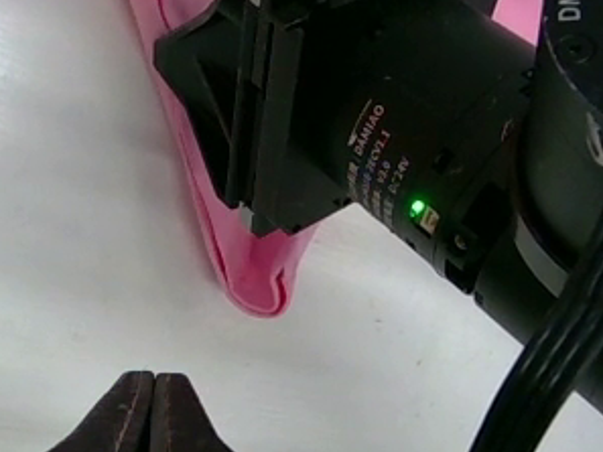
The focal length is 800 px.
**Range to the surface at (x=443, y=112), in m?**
0.180 m

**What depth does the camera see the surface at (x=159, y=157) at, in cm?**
31.5 cm

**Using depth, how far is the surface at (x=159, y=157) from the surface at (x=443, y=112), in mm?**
160 mm

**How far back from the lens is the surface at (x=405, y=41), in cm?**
19.0 cm

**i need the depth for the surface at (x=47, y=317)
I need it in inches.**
11.5 in

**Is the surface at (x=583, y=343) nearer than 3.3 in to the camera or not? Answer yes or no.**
No

